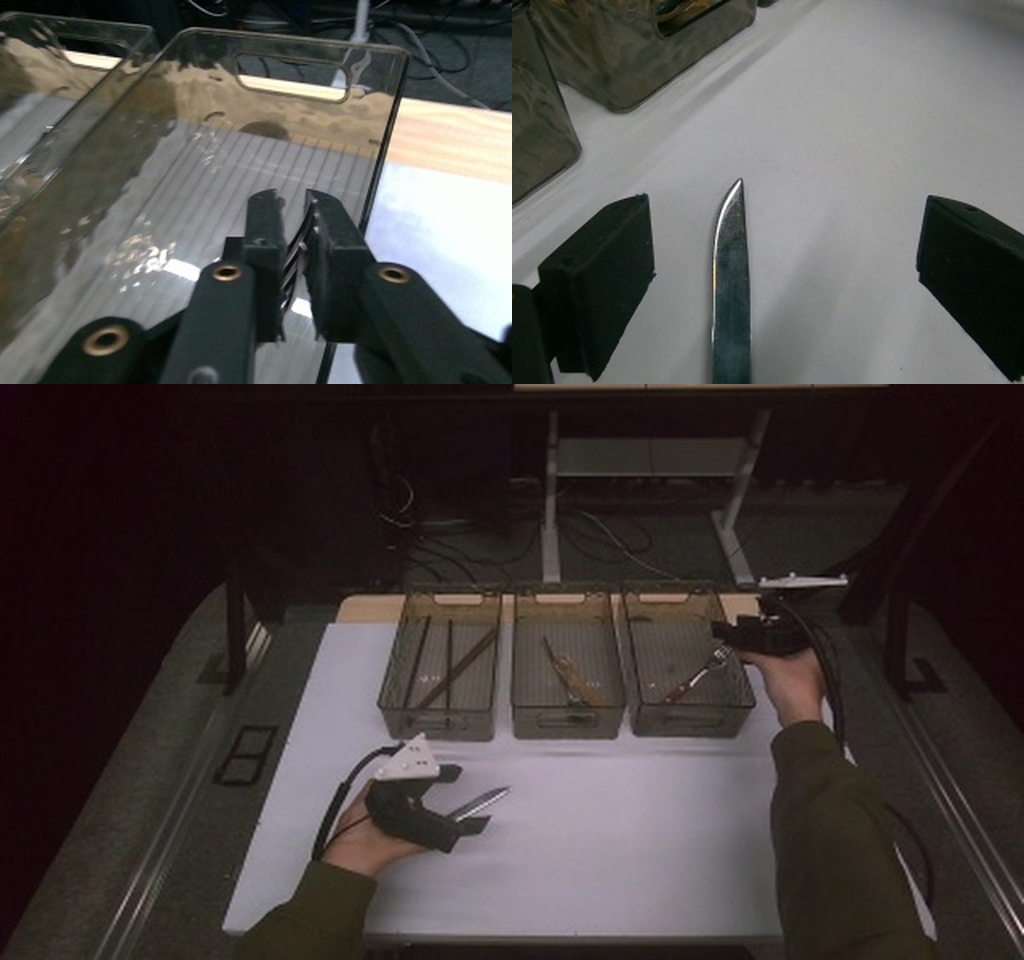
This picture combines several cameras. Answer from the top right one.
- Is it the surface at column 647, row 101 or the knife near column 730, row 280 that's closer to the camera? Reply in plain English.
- Measured from the camera, the closer of the surface at column 647, row 101 and the knife near column 730, row 280 is the knife near column 730, row 280.
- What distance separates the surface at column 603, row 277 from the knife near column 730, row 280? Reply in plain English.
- The surface at column 603, row 277 and the knife near column 730, row 280 are 78 mm apart.
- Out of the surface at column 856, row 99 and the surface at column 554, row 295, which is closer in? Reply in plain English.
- Measured from the camera, the closer of the surface at column 856, row 99 and the surface at column 554, row 295 is the surface at column 554, row 295.
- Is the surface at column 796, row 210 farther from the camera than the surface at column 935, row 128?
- no
